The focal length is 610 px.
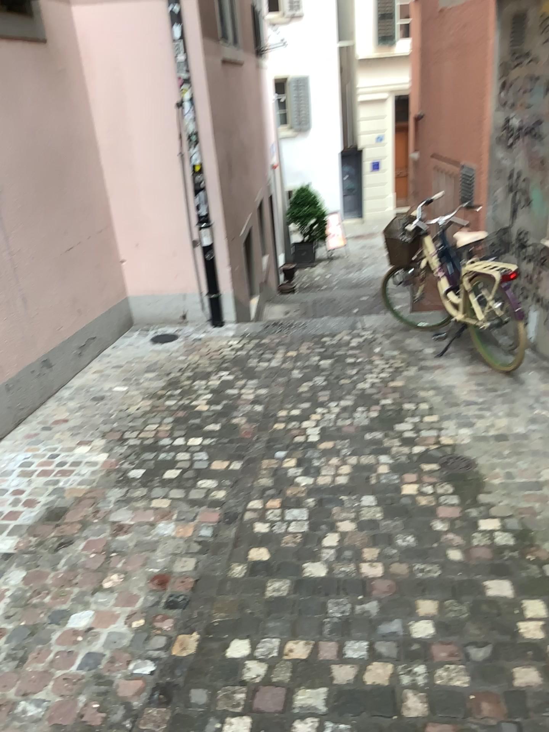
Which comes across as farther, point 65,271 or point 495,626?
point 65,271

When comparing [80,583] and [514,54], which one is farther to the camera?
[514,54]

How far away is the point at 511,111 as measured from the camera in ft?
14.2

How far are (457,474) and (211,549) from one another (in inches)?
50.2

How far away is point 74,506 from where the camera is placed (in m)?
3.04

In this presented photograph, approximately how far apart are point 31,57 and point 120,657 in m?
4.13

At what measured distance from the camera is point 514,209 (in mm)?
4500

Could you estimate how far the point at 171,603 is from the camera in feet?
7.63

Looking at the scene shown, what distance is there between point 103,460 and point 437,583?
2014 millimetres

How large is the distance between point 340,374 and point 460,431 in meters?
1.29

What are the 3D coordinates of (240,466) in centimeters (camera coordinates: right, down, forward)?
(-18, 60, 335)

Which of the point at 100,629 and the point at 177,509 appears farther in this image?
the point at 177,509

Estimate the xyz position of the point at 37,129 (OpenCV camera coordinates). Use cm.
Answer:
(-172, -167, 441)

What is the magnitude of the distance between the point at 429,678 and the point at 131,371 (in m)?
3.58

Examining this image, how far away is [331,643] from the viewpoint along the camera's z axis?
206cm

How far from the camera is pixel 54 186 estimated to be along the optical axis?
15.4 ft

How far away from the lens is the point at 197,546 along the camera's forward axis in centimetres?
267

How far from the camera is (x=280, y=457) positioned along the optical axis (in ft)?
11.2

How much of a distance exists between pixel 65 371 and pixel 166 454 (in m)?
1.59

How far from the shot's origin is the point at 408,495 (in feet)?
9.55

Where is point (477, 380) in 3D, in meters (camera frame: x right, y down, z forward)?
(1.42, 0.16, 4.22)

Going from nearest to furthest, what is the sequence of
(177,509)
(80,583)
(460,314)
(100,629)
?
(100,629)
(80,583)
(177,509)
(460,314)

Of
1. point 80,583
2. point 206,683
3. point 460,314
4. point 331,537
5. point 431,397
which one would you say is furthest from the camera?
point 460,314
